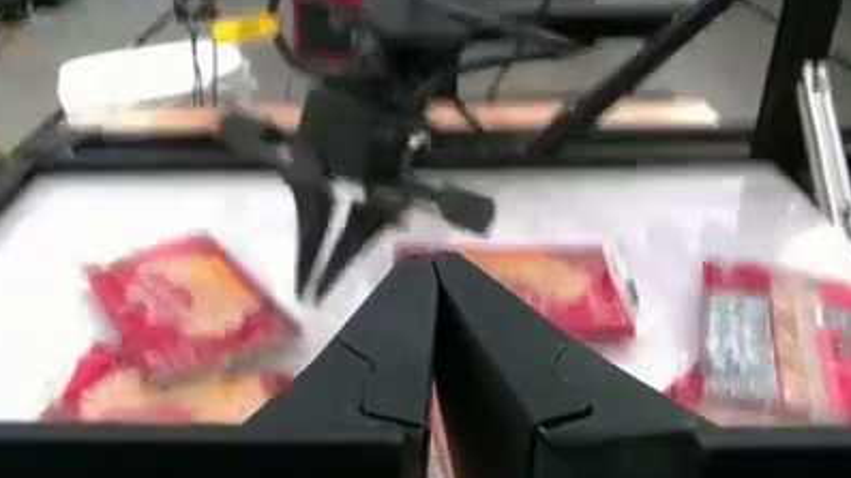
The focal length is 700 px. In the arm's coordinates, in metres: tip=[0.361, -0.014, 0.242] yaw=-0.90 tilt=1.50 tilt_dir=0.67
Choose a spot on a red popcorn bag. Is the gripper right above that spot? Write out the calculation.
Red popcorn bag: pixel (794, 361)
Where the gripper would land: below the picture
Error right in the picture ≈ 0.229 m
Error up in the picture ≈ 0.228 m
Picture right, in the arm's axes = (cos(yaw), sin(yaw)) = (cos(-0.90), sin(-0.90)) = (0.622, -0.783)
Picture up, in the arm's axes = (-sin(yaw), cos(yaw)) = (0.783, 0.622)
Move = error right * picture right + error up * picture up = 0.229 * (0.622, -0.783) + 0.228 * (0.783, 0.622) = (0.321, -0.037) m
New position = tip + move = (0.361, -0.014) + (0.321, -0.037) = (0.682, -0.051) m
Length of the move = sqrt(0.321^2 + (-0.037)^2) = 0.323 m
Lined up (within 0.02 m)? 0.323 >= 0.02, so no
